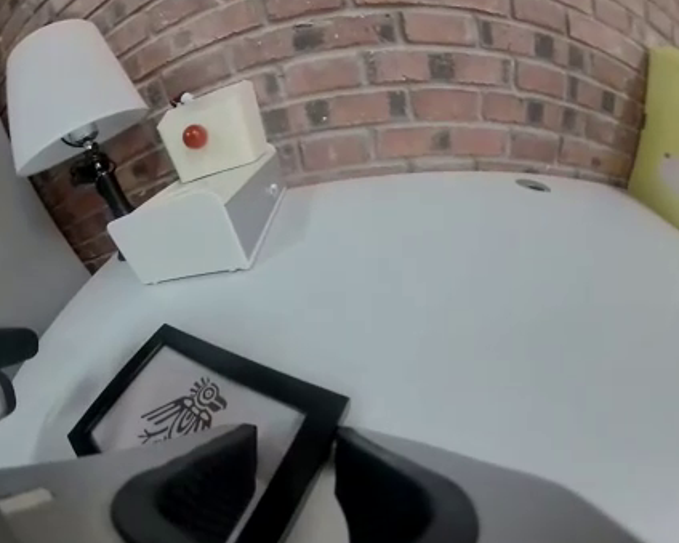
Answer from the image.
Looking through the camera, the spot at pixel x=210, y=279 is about 21.9 centimeters away.
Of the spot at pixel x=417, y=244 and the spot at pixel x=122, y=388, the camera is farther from the spot at pixel x=417, y=244.
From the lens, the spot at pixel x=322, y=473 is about 8.7 centimeters away.
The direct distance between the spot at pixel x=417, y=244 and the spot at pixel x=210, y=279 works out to 20.3 centimeters.
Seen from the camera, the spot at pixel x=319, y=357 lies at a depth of 14.0 centimeters.
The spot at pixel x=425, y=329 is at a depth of 15.2 centimeters.
